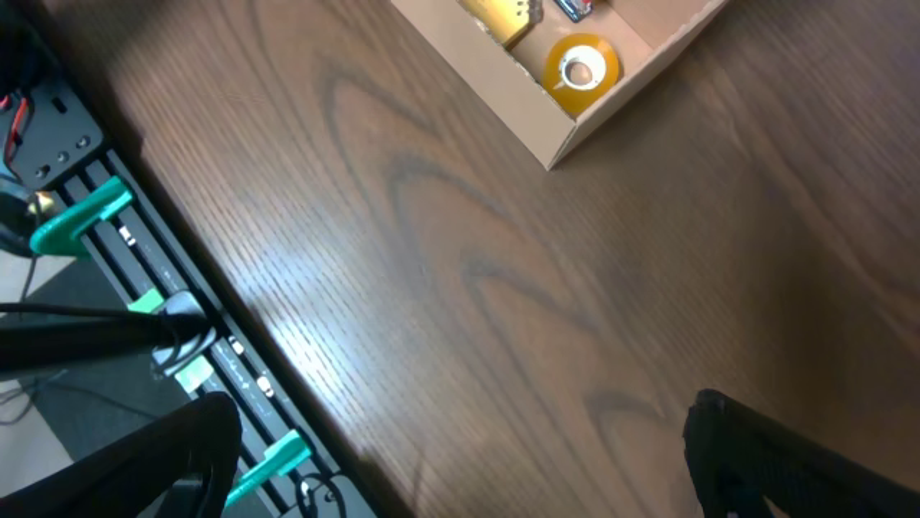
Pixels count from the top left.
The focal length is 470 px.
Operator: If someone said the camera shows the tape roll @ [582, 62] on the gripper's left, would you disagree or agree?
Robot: disagree
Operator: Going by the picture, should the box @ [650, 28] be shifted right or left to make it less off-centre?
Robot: left
